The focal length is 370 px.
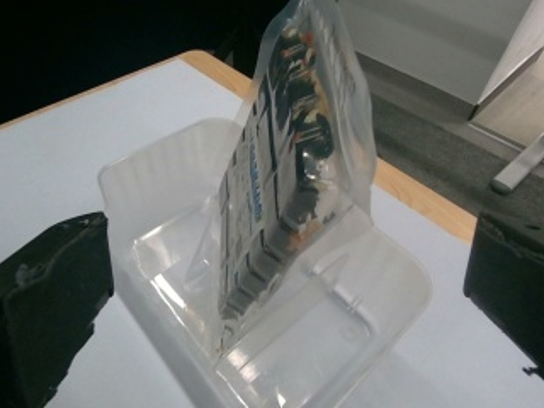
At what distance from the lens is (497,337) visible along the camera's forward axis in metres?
0.31

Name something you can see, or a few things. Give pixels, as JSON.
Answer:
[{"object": "clear plastic container", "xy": [396, 281]}]

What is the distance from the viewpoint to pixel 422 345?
0.999ft

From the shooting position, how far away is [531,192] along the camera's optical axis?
53.65 inches

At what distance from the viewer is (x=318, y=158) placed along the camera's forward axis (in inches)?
6.42

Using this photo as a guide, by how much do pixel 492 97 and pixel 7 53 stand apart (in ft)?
6.21

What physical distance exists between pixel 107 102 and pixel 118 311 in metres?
0.31

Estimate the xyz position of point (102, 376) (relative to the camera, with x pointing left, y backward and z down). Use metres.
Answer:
(0.128, -0.274, 0.131)

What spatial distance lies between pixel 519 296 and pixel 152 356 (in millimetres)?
274

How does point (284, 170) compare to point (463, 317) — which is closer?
point (284, 170)

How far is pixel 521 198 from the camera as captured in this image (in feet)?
4.41

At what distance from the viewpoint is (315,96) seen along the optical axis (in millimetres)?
185

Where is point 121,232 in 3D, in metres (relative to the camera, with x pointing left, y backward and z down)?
(0.138, -0.333, 0.026)

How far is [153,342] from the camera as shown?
292mm

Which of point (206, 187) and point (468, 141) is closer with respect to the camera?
point (206, 187)

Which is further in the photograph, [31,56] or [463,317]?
[31,56]

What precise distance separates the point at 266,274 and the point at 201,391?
125 millimetres

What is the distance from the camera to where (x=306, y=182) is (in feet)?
0.52
